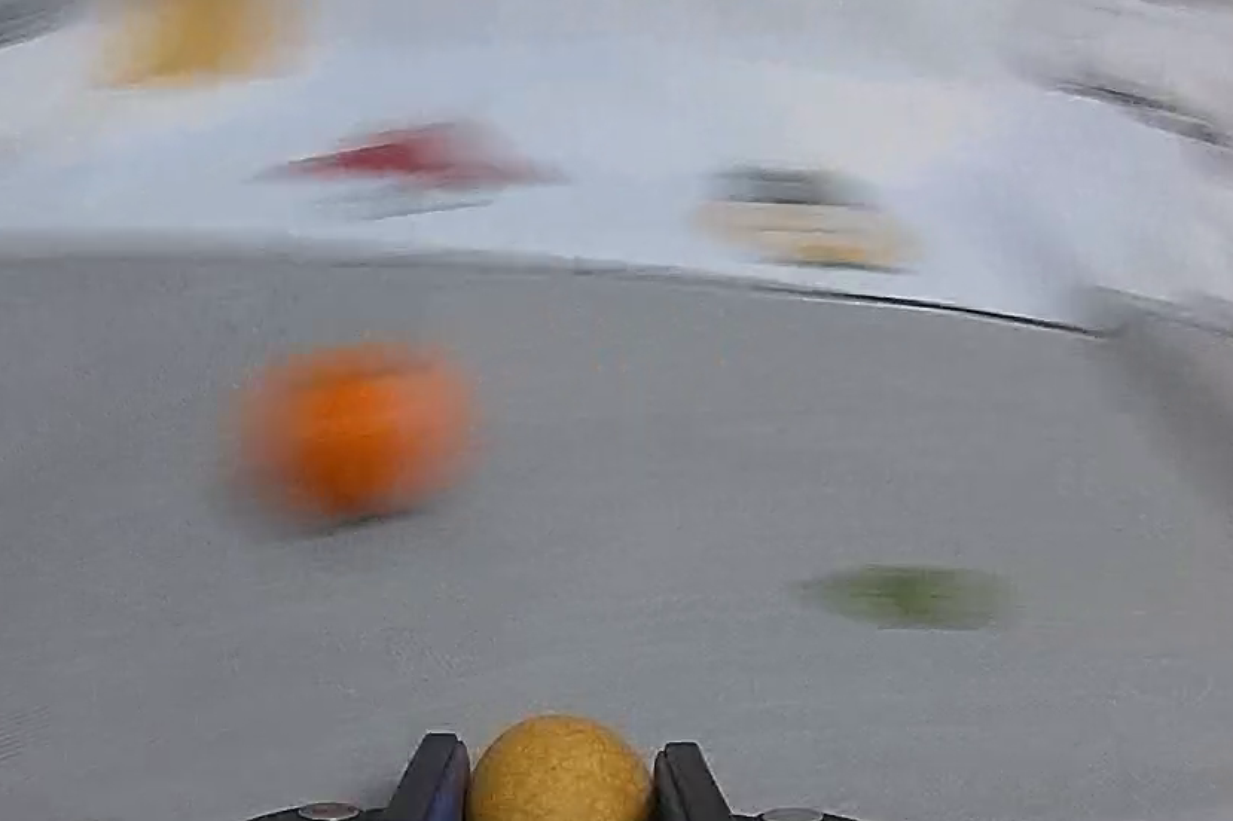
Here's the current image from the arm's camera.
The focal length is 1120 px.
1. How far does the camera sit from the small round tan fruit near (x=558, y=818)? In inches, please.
Roughly 4.9 in
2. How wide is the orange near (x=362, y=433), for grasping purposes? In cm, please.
Roughly 3.7 cm
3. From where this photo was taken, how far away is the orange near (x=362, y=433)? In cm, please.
Roughly 22.4 cm
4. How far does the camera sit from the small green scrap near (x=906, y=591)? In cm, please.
Roughly 23.3 cm
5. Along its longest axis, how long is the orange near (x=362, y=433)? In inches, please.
Roughly 2.1 in
